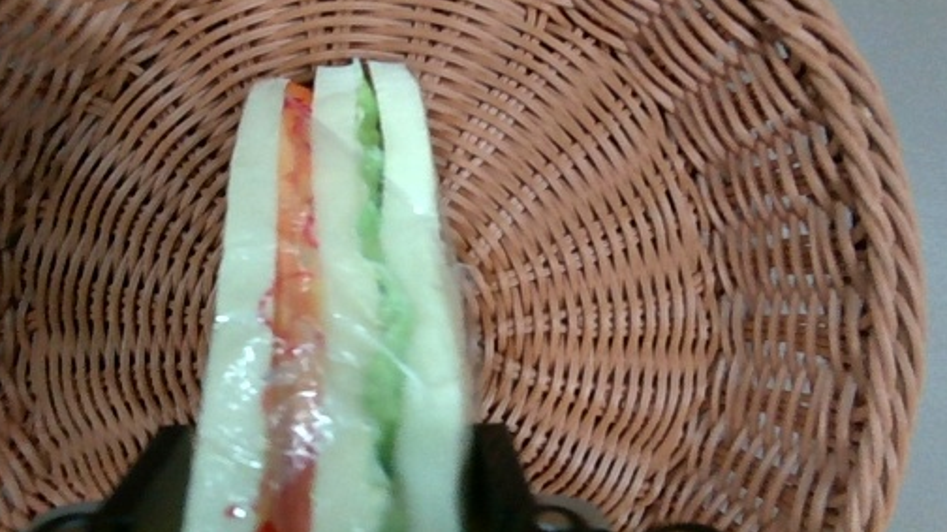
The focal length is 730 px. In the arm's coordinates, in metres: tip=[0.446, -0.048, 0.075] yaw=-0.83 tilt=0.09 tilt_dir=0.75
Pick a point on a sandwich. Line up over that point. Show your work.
Sandwich: pixel (329, 311)
Where the gripper would land: (373, 440)
Error right in the picture ≈ -0.008 m
Error up in the picture ≈ 0.031 m
Picture right, in the arm's axes = (cos(yaw), sin(yaw)) = (cos(-0.83), sin(-0.83)) = (0.675, -0.738)
Picture up, in the arm's axes = (-sin(yaw), cos(yaw)) = (0.738, 0.675)
Move = error right · picture right + error up · picture up = -0.008 · (0.675, -0.738) + 0.031 · (0.738, 0.675) = (0.017, 0.027) m
Target = tip + move = (0.446, -0.048) + (0.017, 0.027) = (0.463, -0.021) m
Length of the move = √(0.017² + 0.027²) = 0.032 m
Lined up already (within 0.02 m)? 0.032 ≥ 0.02, so no
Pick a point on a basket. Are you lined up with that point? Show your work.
Basket: pixel (667, 219)
Where the gripper would land: (373, 440)
Error right in the picture ≈ 0.085 m
Error up in the picture ≈ 0.043 m
Picture right, in the arm's axes = (cos(yaw), sin(yaw)) = (cos(-0.83), sin(-0.83)) = (0.675, -0.738)
Picture up, in the arm's axes = (-sin(yaw), cos(yaw)) = (0.738, 0.675)
Move = error right · picture right + error up · picture up = 0.085 · (0.675, -0.738) + 0.043 · (0.738, 0.675) = (0.089, -0.034) m
Target = tip + move = (0.446, -0.048) + (0.089, -0.034) = (0.535, -0.082) m
Length of the move = √(0.089² + (-0.034)²) = 0.095 m
Lined up (within 0.02 m)? 0.095 ≥ 0.02, so no
